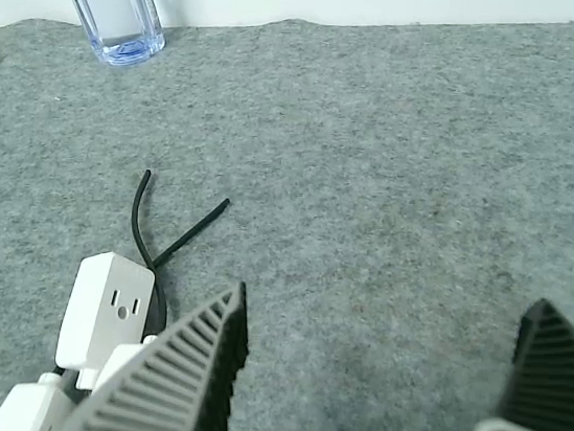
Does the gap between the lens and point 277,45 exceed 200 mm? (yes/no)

yes

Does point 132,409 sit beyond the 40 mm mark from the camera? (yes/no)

yes

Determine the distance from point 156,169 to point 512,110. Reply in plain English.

Estimated: 245 mm.

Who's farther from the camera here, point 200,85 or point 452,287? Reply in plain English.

Point 200,85 is deeper.

